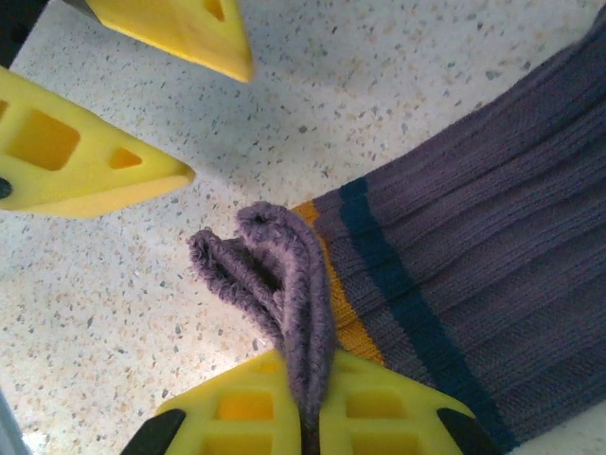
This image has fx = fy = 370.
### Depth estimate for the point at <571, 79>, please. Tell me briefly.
Looking through the camera, the point at <571, 79> is about 4.3 in away.

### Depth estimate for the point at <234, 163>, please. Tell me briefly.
Looking through the camera, the point at <234, 163> is about 6.5 in away.

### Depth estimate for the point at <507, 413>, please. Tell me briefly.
Looking through the camera, the point at <507, 413> is about 3.7 in away.

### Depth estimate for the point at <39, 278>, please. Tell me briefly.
Looking through the camera, the point at <39, 278> is about 8.3 in away.

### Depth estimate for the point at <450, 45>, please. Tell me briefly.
Looking through the camera, the point at <450, 45> is about 5.3 in away.

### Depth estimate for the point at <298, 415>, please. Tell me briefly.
Looking through the camera, the point at <298, 415> is about 2.5 in away.

